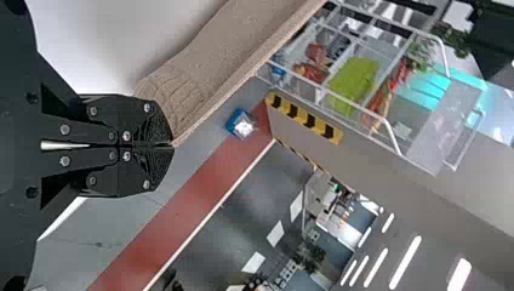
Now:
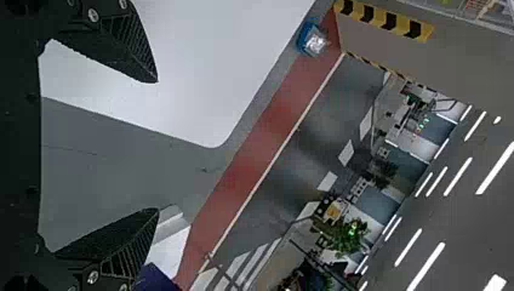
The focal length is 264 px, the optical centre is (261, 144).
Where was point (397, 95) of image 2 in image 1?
[325, 182]
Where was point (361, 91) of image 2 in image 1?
[291, 175]
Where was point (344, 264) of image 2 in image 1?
out of view
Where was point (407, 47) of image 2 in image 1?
[325, 146]
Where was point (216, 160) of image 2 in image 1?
[117, 232]
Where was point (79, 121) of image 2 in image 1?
out of view
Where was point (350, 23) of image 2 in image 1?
[280, 116]
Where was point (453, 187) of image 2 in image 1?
[372, 279]
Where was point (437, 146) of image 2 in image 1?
[360, 234]
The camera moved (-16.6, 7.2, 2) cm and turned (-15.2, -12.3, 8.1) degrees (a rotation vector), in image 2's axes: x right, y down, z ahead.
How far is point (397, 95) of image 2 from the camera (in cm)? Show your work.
In image 1: (325, 182)
Lens distortion: small
With the camera's turn undone = (325, 182) rotated by (15.2, 12.3, -8.1) degrees = (390, 97)
Disparity in x = 390 - 397 = -7 px, too small to triangulate
Depth: about 641.5 cm
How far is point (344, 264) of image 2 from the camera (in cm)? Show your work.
In image 1: out of view, so can't triangulate
Depth: about 584.1 cm
